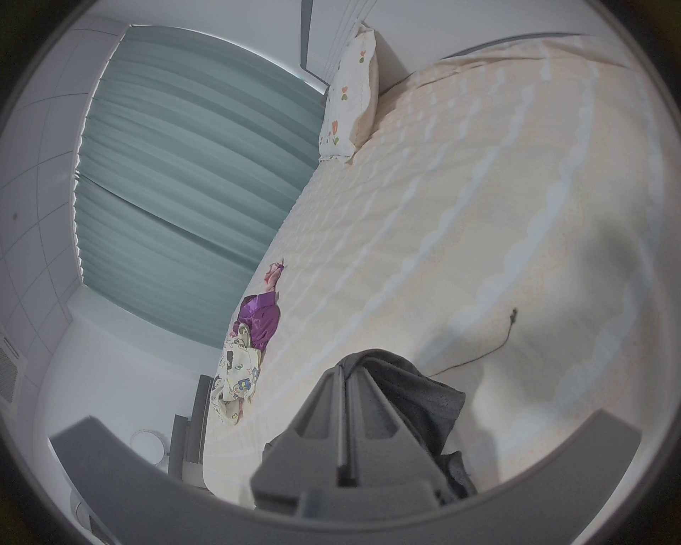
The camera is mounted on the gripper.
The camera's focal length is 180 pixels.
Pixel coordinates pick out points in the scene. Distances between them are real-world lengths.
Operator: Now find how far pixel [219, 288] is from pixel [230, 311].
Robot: 0.37 m
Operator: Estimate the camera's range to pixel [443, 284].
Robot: 0.14 m
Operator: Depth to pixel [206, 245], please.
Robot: 1.50 m
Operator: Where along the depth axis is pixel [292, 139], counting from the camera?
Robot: 1.20 m
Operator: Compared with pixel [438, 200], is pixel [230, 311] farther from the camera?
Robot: yes
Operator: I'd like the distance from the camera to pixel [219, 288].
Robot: 1.80 m
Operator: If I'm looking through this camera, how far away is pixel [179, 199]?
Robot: 1.21 m
